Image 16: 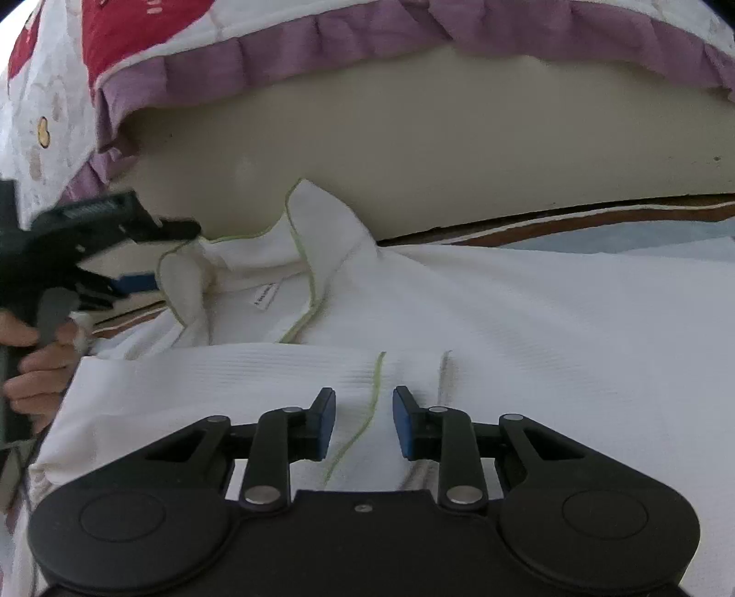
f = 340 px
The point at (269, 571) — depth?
4.0 centimeters
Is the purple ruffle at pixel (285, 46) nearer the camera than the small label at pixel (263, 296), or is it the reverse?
the purple ruffle
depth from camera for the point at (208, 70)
17.9 centimeters
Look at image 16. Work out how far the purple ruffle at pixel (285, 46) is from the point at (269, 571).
26.6 centimeters
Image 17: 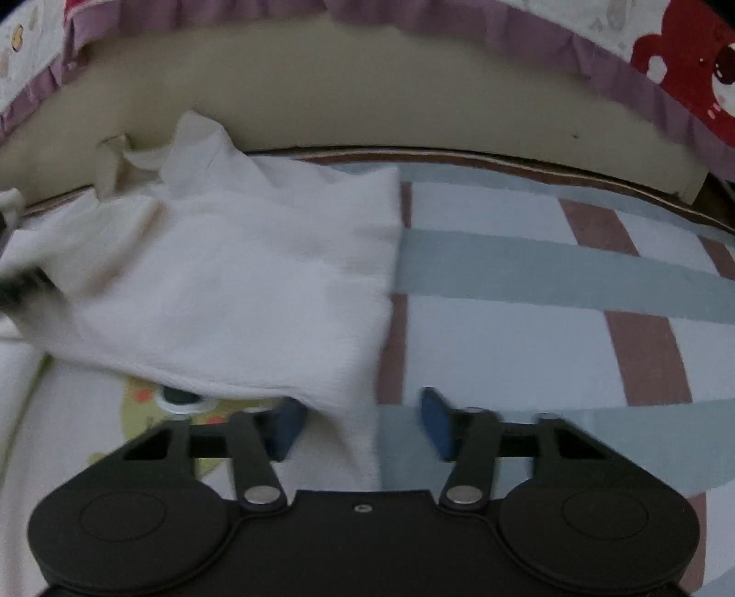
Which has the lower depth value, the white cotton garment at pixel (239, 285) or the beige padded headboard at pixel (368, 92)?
the white cotton garment
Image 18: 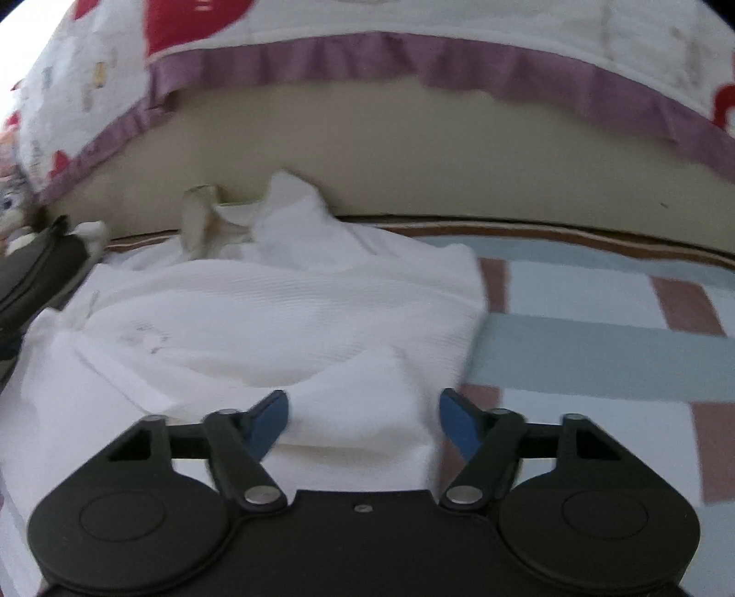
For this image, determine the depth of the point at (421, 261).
27.4 centimeters
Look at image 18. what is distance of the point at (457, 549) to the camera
4.5 centimeters
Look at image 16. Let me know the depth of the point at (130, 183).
28.2 centimeters
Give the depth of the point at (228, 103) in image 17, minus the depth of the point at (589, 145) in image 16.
9.5 centimeters
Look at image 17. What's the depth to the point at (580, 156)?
26.5 centimeters
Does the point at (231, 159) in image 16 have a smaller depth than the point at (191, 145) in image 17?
yep
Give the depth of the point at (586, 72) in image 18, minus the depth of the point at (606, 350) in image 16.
3.2 centimeters
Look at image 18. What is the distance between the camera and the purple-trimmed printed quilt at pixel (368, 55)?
22.6 centimeters
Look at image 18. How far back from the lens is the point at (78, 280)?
45.0 centimeters
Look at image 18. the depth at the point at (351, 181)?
32.7 centimeters
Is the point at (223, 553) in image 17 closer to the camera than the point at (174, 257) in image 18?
yep
